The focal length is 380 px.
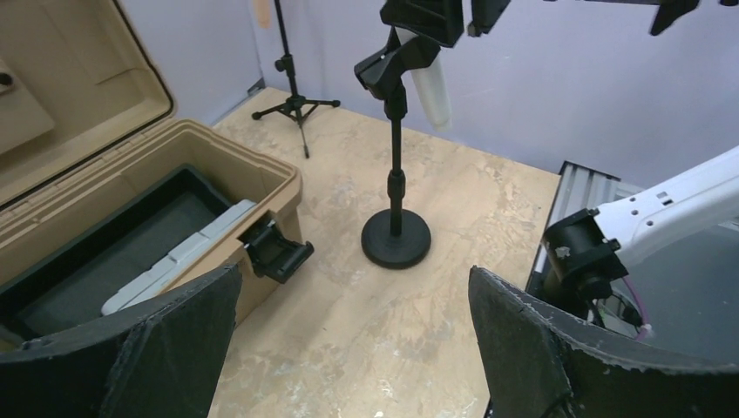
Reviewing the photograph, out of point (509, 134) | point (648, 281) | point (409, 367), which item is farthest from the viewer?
point (509, 134)

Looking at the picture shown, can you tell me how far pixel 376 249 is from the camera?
56.8 centimetres

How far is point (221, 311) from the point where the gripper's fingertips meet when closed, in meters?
0.050

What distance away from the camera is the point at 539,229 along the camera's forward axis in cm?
61.2

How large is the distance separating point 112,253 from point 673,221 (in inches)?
25.69

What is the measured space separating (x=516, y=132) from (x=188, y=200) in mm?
592

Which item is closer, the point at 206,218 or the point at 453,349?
the point at 453,349

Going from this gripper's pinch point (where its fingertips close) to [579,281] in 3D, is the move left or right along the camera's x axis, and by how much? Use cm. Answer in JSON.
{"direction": "right", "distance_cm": 23.5}

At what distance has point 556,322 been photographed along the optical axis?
0.292 feet

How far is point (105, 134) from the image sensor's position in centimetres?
48.7

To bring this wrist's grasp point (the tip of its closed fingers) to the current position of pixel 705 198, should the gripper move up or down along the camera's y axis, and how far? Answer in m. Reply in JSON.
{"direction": "up", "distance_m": 0.036}

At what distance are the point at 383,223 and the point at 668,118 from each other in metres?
0.477

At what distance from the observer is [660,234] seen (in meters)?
0.364

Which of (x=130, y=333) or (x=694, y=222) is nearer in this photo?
(x=130, y=333)

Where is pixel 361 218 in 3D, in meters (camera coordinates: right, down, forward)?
(-0.024, 0.010, 0.634)

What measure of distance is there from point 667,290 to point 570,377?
0.597 meters

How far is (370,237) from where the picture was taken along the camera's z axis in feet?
1.915

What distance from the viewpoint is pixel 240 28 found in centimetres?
83.4

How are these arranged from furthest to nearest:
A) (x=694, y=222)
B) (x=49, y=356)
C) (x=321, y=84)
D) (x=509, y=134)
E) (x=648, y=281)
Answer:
1. (x=321, y=84)
2. (x=509, y=134)
3. (x=648, y=281)
4. (x=694, y=222)
5. (x=49, y=356)

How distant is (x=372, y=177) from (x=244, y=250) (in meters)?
0.349

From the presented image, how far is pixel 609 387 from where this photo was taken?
0.202ft

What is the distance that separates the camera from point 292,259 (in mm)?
400

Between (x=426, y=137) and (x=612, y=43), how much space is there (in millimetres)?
348

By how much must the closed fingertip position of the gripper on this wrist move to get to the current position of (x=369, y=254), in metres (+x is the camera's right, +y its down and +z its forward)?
(-0.002, 0.040, 0.424)

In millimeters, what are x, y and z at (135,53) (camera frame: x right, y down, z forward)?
(-306, -203, 472)

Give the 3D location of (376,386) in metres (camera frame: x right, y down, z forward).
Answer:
(0.002, 0.212, 0.454)
